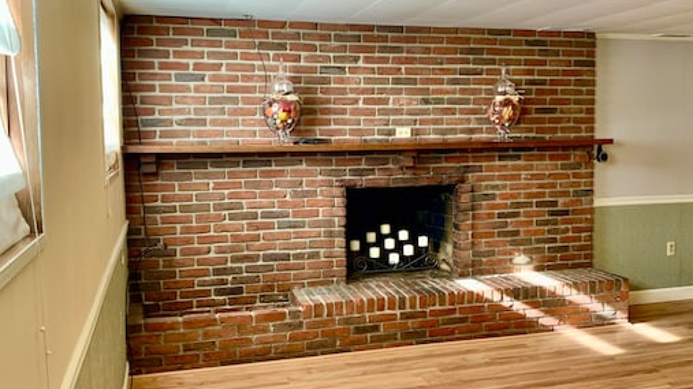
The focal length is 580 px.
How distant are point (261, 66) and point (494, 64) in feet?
5.55

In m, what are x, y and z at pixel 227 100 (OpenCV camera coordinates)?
(-0.77, -0.62, 3.74)

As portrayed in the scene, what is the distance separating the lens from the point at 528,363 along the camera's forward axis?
355 centimetres

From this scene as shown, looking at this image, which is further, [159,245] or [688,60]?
[688,60]

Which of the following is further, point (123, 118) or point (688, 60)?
point (688, 60)

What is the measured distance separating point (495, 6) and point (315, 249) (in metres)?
1.95

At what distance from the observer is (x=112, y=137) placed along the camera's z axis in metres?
3.00

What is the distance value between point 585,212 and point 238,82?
110 inches

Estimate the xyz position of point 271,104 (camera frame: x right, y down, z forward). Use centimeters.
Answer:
(-48, -58, 369)

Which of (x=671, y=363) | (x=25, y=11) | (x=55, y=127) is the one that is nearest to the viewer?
(x=25, y=11)

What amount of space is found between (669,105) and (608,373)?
7.82 feet

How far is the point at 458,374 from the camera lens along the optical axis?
3.39m

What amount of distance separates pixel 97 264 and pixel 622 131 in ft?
13.1

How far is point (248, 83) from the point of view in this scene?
3.76 metres

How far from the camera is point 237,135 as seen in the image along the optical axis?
12.4ft

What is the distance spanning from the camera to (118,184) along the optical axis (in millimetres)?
3160

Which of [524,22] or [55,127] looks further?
[524,22]

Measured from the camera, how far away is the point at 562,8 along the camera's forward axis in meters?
3.42

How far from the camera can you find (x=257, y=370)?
347cm

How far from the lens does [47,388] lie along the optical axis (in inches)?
44.5

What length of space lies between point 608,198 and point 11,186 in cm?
448

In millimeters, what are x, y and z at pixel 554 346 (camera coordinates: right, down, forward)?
(1366, 996, 3818)

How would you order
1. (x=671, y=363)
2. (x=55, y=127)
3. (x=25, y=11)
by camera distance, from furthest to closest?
(x=671, y=363) → (x=55, y=127) → (x=25, y=11)
